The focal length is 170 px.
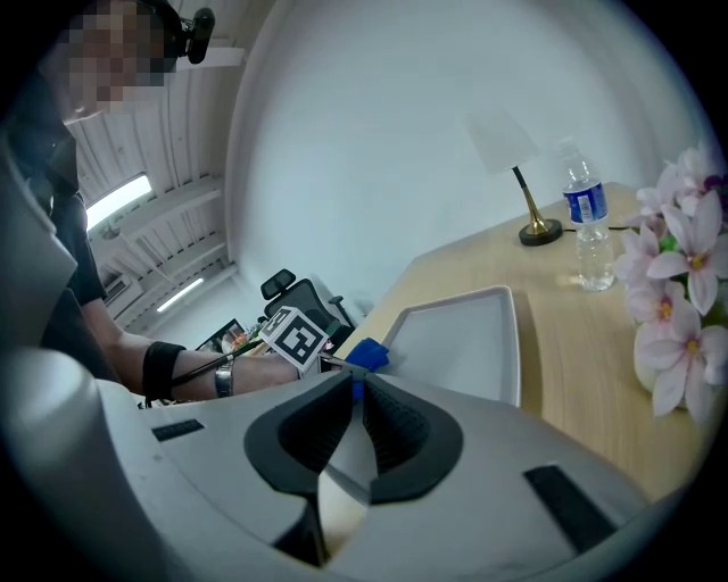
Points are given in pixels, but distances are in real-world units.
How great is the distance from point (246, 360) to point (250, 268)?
358.5cm

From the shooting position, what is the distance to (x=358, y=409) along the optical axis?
25.8 cm

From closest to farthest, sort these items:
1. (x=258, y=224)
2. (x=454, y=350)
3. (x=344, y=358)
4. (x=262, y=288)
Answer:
(x=454, y=350) < (x=344, y=358) < (x=262, y=288) < (x=258, y=224)

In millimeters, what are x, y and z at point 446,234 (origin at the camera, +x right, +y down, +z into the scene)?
(420, -264, 769)

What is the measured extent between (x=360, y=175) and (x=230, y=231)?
122.61 inches

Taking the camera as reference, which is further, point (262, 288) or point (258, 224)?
point (258, 224)

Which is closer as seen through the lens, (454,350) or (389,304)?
(454,350)

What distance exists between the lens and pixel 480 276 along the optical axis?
402 millimetres

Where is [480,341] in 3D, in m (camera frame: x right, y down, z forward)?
(0.192, 0.085, 0.235)

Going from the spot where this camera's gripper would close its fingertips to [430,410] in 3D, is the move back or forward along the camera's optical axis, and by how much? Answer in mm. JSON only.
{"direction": "back", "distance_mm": 47}

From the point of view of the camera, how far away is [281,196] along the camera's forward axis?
133.4 cm

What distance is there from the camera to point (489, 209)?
1.932 feet

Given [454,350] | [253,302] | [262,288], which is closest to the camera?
[454,350]

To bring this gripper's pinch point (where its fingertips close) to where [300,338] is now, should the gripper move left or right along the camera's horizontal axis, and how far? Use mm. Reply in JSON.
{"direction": "left", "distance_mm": 78}

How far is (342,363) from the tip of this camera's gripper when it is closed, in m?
0.186

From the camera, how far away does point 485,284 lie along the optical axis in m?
0.364

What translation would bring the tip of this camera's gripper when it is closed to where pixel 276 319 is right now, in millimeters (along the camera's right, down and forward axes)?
(-125, -3, 147)

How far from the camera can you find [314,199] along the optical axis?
1147 mm

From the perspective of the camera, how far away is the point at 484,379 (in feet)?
0.600

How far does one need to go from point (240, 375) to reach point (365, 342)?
232 mm

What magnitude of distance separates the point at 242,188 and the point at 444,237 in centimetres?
225.0

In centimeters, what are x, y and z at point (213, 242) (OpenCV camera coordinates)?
(-330.8, -103.5, 310.1)

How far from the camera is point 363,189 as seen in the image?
0.892 m

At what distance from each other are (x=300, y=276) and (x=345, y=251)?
87.8cm

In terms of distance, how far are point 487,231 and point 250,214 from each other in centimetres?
240.3

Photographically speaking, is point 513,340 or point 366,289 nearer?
point 513,340

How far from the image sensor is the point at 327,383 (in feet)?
0.282
